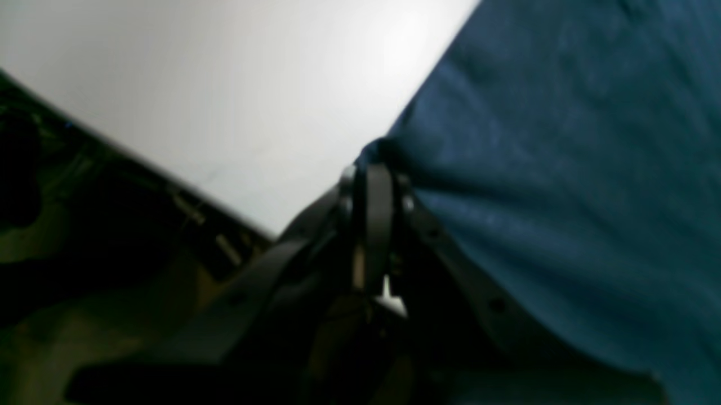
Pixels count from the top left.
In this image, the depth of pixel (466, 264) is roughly 7.5 cm.
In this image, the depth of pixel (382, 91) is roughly 14.5 cm.
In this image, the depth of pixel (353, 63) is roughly 14.4 cm.
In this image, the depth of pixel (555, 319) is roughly 14.9 cm.
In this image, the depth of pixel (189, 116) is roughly 13.5 cm.
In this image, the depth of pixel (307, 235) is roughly 8.4 cm.
